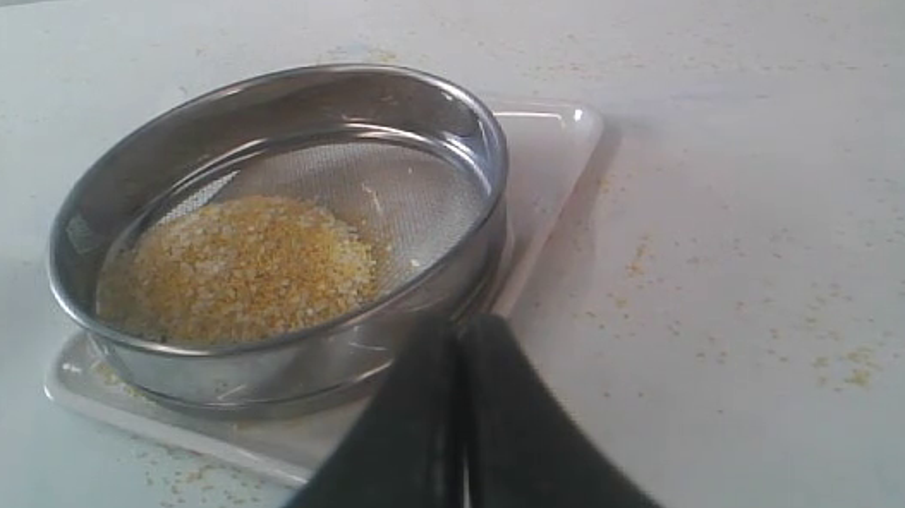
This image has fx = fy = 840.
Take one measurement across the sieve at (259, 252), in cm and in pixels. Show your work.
Physical size ≈ 19.7 cm
Endpoints: (107, 363), (474, 97)
Apparent size = √((474 - 107)² + (363 - 97)²) = 453 px
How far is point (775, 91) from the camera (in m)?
0.466
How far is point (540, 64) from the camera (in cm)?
54.2
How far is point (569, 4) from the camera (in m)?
0.608
